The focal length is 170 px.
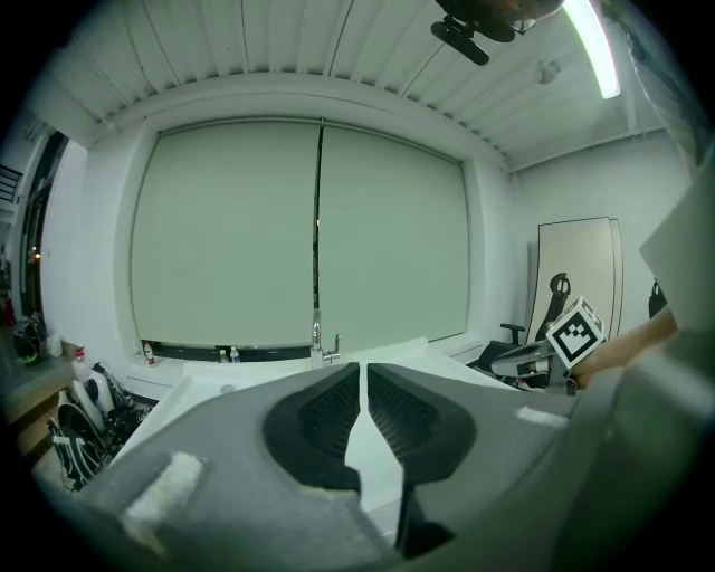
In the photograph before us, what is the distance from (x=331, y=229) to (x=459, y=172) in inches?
69.19

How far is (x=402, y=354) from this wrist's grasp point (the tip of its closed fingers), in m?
0.635

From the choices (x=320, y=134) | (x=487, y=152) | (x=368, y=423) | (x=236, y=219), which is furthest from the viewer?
(x=487, y=152)

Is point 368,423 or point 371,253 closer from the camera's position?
point 368,423

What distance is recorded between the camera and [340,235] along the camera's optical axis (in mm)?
1260

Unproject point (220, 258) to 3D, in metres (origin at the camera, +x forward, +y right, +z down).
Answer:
(0.993, -0.984, -0.169)

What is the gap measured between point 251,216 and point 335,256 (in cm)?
69.1

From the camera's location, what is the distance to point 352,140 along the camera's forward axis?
4.071 feet

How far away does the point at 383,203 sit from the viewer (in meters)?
1.358

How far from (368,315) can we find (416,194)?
1212 mm

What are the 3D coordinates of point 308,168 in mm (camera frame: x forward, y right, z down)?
(1152, -397, -907)

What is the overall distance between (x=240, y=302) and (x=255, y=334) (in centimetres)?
26.1

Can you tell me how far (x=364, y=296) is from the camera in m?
1.347

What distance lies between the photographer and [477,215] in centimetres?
157.9

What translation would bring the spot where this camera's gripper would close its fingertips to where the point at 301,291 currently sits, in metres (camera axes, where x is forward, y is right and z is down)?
(1.082, -0.432, 0.010)

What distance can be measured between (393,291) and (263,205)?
124.0 centimetres

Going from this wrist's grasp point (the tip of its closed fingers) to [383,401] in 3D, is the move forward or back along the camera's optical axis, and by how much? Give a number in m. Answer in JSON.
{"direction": "back", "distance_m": 0.026}

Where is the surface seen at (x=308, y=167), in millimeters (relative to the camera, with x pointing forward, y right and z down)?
(1150, -397, -916)

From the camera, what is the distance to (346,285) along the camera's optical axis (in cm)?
129.6

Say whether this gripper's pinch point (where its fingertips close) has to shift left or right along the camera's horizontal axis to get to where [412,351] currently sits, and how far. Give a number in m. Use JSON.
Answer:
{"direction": "right", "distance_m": 0.228}

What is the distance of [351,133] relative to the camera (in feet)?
4.046

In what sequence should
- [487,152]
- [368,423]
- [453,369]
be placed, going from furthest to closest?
[487,152]
[453,369]
[368,423]

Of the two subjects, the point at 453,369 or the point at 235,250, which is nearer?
the point at 453,369

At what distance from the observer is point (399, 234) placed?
55.71 inches

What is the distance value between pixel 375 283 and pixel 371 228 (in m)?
0.452

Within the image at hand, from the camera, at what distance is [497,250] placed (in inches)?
63.81

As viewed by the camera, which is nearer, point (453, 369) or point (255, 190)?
point (453, 369)
